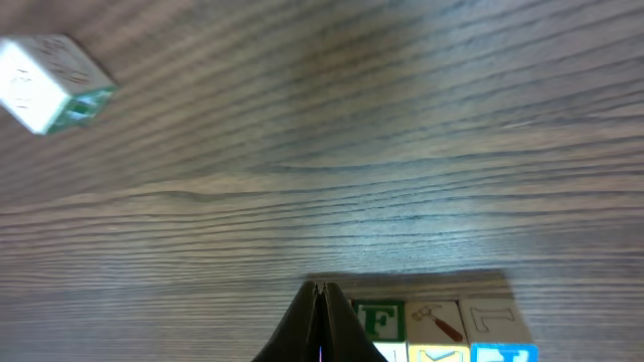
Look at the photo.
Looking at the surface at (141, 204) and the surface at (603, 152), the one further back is the surface at (141, 204).
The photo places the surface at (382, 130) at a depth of 15.2 centimeters.
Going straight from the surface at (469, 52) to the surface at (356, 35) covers 4.7 centimeters.
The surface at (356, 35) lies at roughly 13.7 centimeters from the camera.
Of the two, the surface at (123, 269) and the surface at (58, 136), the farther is the surface at (123, 269).
